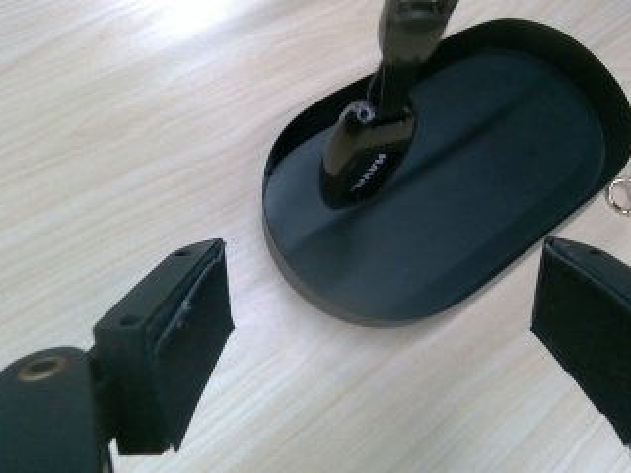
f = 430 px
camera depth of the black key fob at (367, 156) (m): 0.200
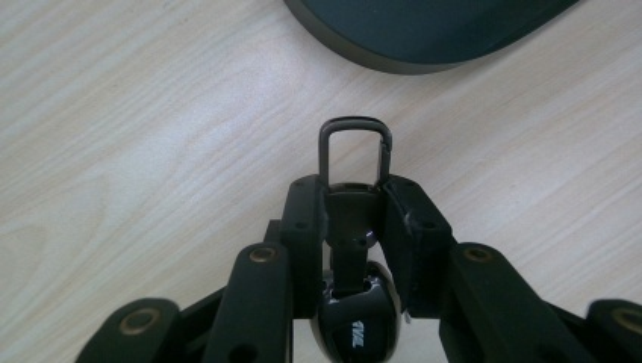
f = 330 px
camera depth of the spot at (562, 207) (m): 0.183
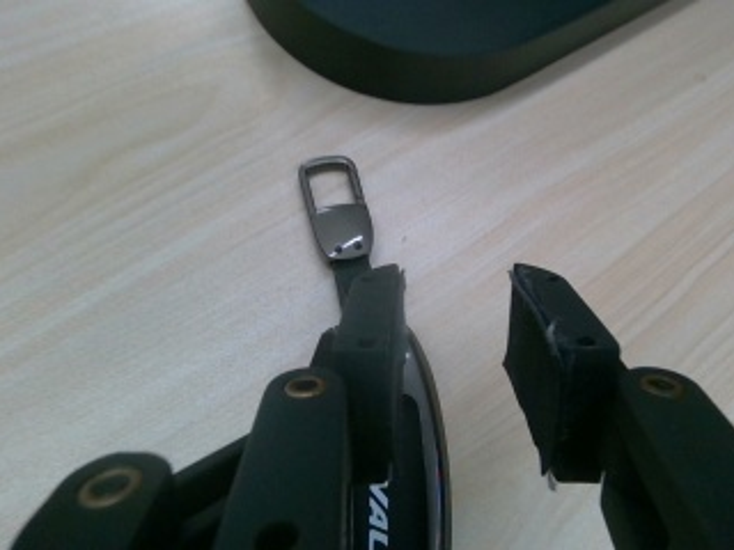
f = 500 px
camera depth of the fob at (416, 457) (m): 0.143
